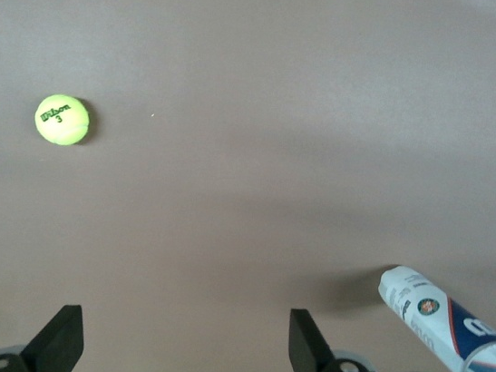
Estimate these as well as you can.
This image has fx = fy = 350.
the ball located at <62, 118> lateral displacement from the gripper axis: left by 18 centimetres
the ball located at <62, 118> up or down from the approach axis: up
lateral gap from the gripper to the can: right by 32 centimetres
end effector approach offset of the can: 27 centimetres
